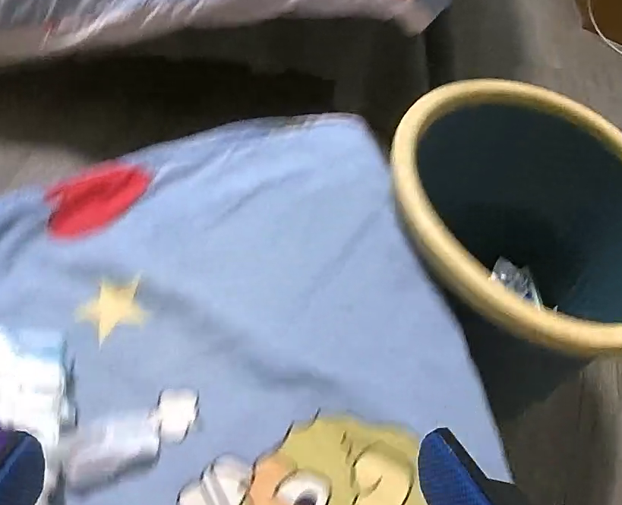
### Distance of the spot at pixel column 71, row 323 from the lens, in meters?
about 0.281 m

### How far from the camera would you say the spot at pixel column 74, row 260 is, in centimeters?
about 31.0 cm

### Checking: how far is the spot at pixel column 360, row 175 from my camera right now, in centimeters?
about 34.5 cm

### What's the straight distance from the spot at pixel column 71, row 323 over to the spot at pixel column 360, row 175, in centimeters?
about 23.2 cm

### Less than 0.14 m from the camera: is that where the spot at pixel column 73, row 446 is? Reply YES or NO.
NO

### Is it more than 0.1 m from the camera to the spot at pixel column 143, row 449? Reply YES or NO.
YES

